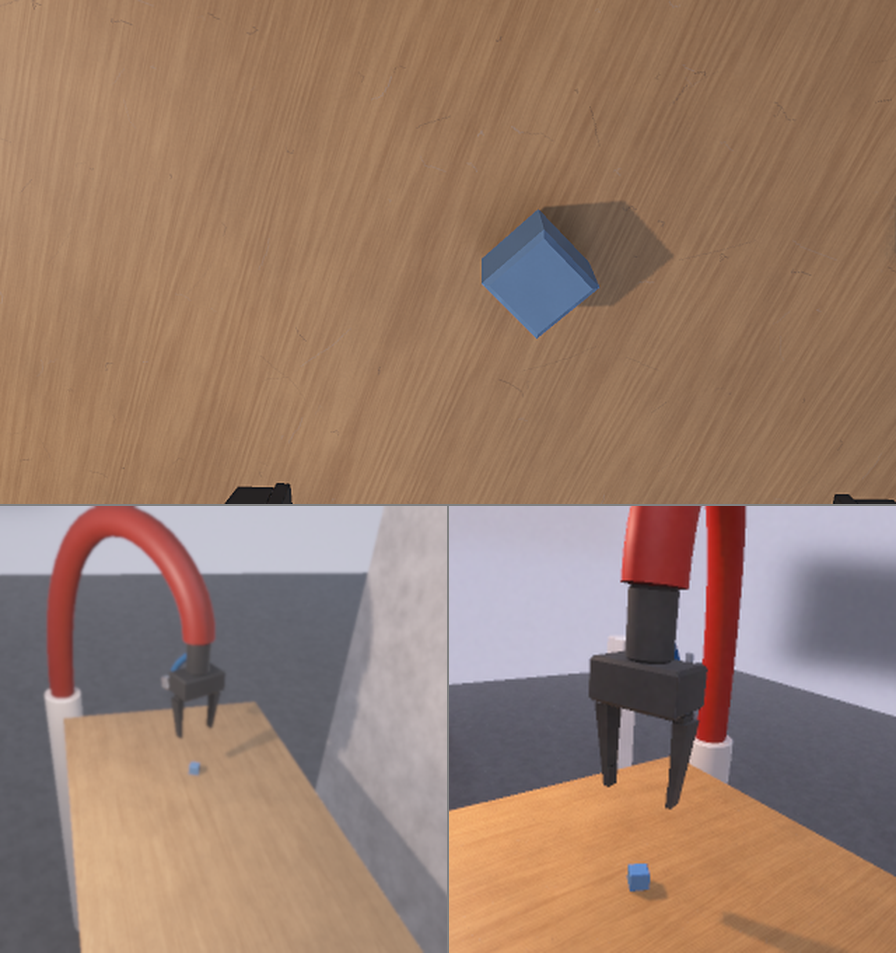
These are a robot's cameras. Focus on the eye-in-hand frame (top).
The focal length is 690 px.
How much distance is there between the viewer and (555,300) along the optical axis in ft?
0.58

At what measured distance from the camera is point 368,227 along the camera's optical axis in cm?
19.5

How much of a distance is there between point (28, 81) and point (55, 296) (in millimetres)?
62

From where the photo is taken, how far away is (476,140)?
185 mm

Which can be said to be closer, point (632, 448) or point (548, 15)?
point (548, 15)

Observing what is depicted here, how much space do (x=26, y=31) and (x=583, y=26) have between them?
0.472 ft

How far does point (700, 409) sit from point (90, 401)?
0.618 ft

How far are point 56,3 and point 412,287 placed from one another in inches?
4.67

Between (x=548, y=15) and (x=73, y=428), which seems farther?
(x=73, y=428)

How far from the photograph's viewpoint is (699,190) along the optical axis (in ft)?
0.61

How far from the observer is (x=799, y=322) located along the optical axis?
19.8cm

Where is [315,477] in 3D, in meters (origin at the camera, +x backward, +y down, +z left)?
(-0.223, 0.072, 0.043)

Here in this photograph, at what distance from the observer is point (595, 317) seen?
0.20 m

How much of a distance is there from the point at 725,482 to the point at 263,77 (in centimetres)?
18.3

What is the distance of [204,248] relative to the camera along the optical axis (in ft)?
0.65

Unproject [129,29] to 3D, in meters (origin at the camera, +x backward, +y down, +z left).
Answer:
(-0.180, -0.058, 0.082)

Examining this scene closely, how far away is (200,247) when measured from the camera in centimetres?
19.9

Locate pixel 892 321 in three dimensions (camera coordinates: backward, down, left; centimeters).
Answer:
(-19.7, 2.0, -12.6)

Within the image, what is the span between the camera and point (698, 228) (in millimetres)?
190

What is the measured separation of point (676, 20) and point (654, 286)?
0.07 meters

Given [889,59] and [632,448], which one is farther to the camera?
[632,448]
